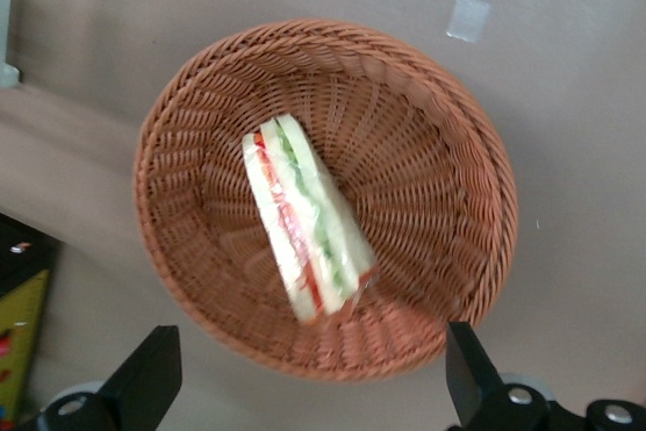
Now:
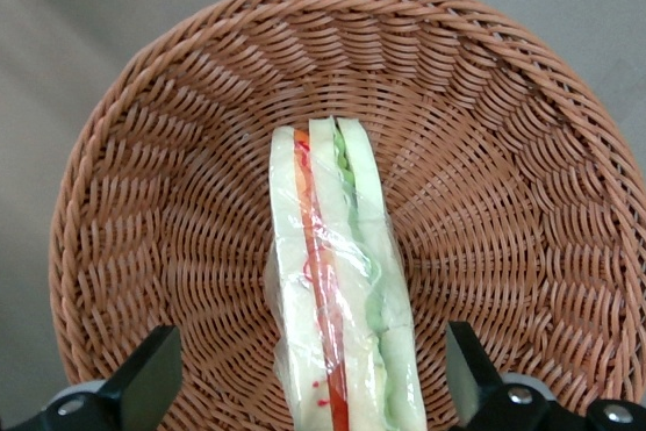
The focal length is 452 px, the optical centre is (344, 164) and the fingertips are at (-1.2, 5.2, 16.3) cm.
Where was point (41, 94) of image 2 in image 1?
[99, 160]
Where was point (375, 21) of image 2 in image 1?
[271, 52]
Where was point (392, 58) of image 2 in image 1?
[297, 64]
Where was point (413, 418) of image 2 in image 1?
[348, 280]
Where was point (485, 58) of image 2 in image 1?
[347, 51]
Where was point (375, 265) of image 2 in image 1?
[316, 206]
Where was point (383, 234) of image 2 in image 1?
[318, 186]
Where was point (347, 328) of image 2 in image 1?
[306, 245]
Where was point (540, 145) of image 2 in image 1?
[412, 88]
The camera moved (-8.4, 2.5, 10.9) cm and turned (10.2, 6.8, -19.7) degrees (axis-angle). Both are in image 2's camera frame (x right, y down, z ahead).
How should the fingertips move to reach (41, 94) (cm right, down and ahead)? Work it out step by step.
In image 1: (99, 160)
Lens distortion: small
Corrected for the turn = (99, 160) rotated by (-10.2, -6.8, 19.7) degrees = (29, 144)
Disparity in y = 144 - 94 = 50 px
Pixels from centre = 144 - 164 = -20 px
Depth = (focal length * move down - pixels from centre * move ahead) / disparity = (452 * 2.5 - (-20) * 10.9) / 50 = (1130 - (-218)) / 50 = 1348 / 50 = 27.0 cm
Right of the camera ~ -18.3 cm
Down from the camera ~ -4.2 cm
From the fingertips = (right, down, depth) - fingertips = (-18.3, -4.2, 27.0) - (-1.2, 5.2, 16.3) = (-17.1, -9.4, 10.7) cm
Between the fingers? no
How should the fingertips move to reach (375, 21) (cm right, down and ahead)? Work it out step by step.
In image 1: (271, 52)
Lens distortion: small
Corrected for the turn = (271, 52) rotated by (-10.2, -6.8, 19.7) degrees = (247, 105)
Disparity in x = 247 - 375 = -128 px
Pixels from centre = 247 - 344 = -97 px
Depth = (focal length * move right - pixels from centre * move ahead) / disparity = (452 * (-8.4) - (-97) * 10.9) / (-128) = (-3796.8 - (-1057.3)) / (-128) = -2739.5 / (-128) = 21.4 cm
Right of the camera = (x - centre x) * depth / focal length = (375 - 344) * 21.4 / 452 = 1.5 cm
Down from the camera = (y - centre y) * depth / focal length = (21 - 164) * 21.4 / 452 = -6.8 cm
From the fingertips = (right, down, depth) - fingertips = (1.5, -6.8, 21.4) - (-1.2, 5.2, 16.3) = (2.7, -12.0, 5.1) cm
Between the fingers? no
